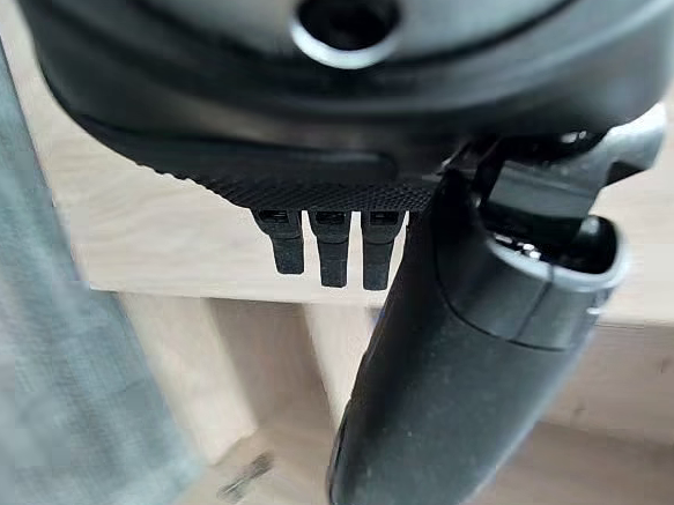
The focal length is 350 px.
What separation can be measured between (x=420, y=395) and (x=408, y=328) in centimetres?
1.3

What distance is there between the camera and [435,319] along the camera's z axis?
61 mm

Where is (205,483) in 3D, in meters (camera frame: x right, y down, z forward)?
(-0.229, 0.403, 0.610)

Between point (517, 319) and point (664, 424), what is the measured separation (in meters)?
0.67

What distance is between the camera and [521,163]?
55 mm

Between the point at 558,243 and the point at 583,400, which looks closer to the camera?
the point at 558,243

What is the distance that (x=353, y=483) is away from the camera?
0.274 feet

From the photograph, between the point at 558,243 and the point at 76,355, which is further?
the point at 76,355

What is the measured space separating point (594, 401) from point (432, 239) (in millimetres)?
653

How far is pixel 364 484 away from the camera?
0.265 ft

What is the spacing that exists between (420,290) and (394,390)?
0.073 ft

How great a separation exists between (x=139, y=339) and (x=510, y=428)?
0.73m

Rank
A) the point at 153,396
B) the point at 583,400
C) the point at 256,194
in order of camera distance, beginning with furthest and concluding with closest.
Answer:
the point at 153,396
the point at 583,400
the point at 256,194

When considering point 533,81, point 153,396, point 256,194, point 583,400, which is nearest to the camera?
point 533,81

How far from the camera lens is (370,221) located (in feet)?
0.42

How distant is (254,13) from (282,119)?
0.041ft

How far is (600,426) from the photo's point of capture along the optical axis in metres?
0.51

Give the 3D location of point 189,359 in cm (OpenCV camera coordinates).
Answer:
(-26.4, 19.4, 64.3)

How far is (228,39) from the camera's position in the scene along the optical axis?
0.05 m

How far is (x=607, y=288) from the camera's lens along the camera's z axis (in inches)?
2.04

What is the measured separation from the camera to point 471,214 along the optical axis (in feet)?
0.19

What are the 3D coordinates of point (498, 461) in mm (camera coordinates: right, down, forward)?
(34, 44, 69)

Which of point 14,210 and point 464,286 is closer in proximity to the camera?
point 464,286
